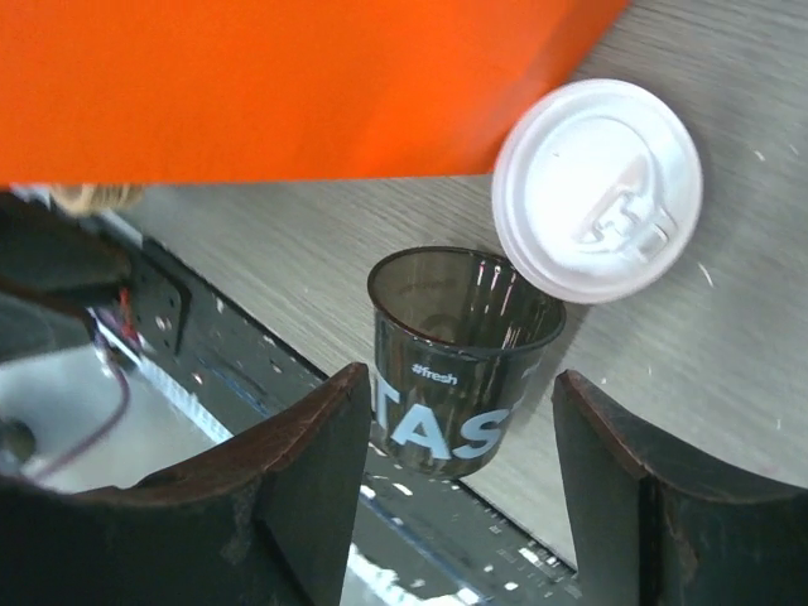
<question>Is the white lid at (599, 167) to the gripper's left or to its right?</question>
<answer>right</answer>
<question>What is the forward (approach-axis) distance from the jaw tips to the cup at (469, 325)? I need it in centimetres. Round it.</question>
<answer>8</answer>
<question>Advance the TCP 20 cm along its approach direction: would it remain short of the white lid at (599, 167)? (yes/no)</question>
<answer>No.</answer>
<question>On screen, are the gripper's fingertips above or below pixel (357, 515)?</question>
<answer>Above.</answer>
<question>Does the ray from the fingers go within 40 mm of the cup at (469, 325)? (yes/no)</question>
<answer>No.</answer>
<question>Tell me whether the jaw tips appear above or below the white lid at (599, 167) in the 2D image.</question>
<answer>Below.</answer>
